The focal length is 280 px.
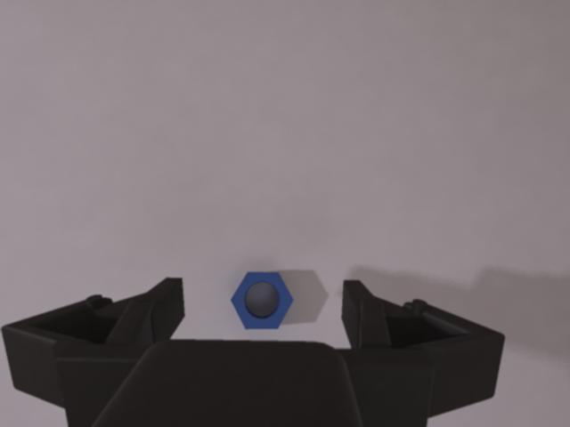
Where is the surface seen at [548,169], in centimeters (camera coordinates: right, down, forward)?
(21.0, -3.5, 22.6)

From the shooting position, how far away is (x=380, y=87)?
233mm

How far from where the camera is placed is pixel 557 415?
0.589 feet

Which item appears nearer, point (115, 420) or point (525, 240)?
point (115, 420)

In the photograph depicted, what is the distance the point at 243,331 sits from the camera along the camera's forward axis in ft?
0.578

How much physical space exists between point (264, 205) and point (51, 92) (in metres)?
0.176

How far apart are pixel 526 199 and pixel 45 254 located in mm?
339

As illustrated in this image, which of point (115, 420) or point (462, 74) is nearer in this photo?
point (115, 420)

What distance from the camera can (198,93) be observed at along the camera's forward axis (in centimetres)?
21.6

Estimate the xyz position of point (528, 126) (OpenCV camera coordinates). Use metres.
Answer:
(0.202, -0.072, 0.235)

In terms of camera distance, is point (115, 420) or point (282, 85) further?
point (282, 85)

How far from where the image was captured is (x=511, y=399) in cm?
17.9

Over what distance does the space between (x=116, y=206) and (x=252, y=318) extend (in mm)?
117

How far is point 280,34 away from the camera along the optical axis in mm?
238

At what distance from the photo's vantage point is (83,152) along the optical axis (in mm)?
197

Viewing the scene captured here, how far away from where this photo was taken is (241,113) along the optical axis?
0.707ft

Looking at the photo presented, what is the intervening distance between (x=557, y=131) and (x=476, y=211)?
111 mm
